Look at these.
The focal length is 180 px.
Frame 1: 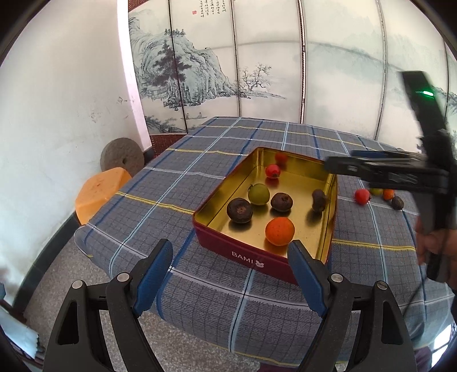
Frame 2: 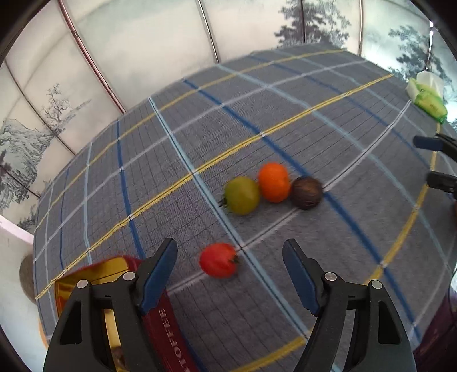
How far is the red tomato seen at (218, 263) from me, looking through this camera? 134 mm.
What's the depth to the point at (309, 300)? 61 mm.
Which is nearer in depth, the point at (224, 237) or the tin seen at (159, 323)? The tin seen at (159, 323).
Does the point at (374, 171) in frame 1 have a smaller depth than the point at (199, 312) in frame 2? Yes.
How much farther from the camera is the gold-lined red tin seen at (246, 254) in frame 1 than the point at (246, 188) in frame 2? 41 mm.
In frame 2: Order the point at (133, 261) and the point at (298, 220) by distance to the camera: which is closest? The point at (133, 261).
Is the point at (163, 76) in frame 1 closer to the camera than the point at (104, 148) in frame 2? No.
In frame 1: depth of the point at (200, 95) 1211 mm.
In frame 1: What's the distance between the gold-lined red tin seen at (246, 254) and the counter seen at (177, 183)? 240 mm.
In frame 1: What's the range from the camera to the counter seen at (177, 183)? 373 mm.
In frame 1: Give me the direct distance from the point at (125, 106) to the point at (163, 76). 518 mm.
